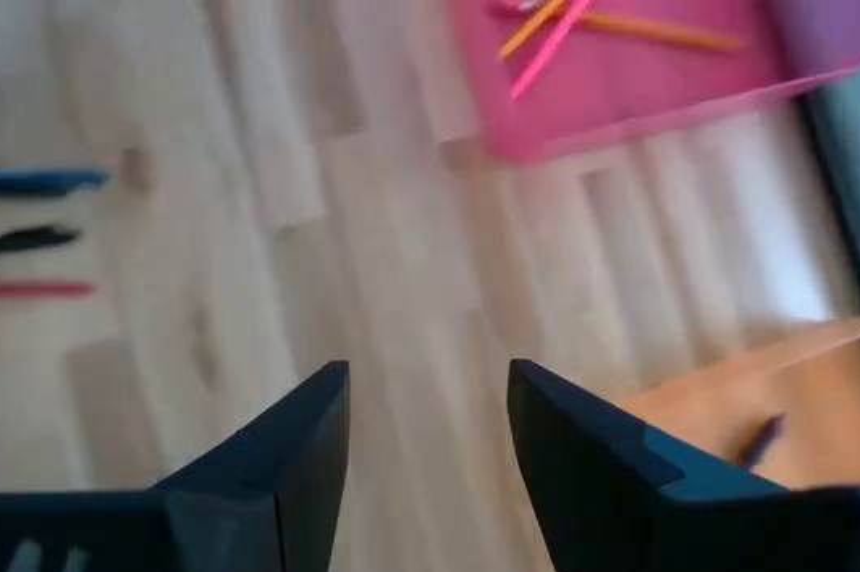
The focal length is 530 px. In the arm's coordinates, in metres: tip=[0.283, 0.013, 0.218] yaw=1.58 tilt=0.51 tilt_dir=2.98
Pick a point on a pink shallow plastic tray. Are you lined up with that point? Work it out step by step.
Pink shallow plastic tray: at (623, 88)
Going straight down, the gripper lands at: (367, 371)
Error right in the image: about 0.185 m
Error up in the image: about 0.204 m
Image right, in the arm's axes = (cos(yaw), sin(yaw)) = (cos(1.58), sin(1.58)) = (-0.009, 1.000)
Image up, in the arm's axes = (-sin(yaw), cos(yaw)) = (-1.000, -0.009)
Move = error right * image right + error up * image up = 0.185 * (-0.009, 1.000) + 0.204 * (-1.000, -0.009) = (-0.206, 0.183) m
Target = tip + move = (0.283, 0.013) + (-0.206, 0.183) = (0.077, 0.196) m
Length of the move = sqrt((-0.206)^2 + 0.183^2) = 0.276 m
Lined up (within 0.02 m)? 0.276 >= 0.02, so no
